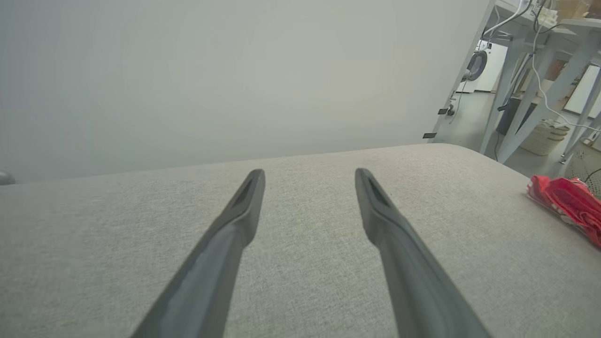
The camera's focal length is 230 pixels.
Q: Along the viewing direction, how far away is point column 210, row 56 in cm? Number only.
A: 45.3
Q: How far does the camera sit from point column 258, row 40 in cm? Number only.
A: 46.6
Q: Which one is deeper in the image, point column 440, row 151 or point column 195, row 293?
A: point column 440, row 151
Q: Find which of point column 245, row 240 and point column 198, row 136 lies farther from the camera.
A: point column 198, row 136
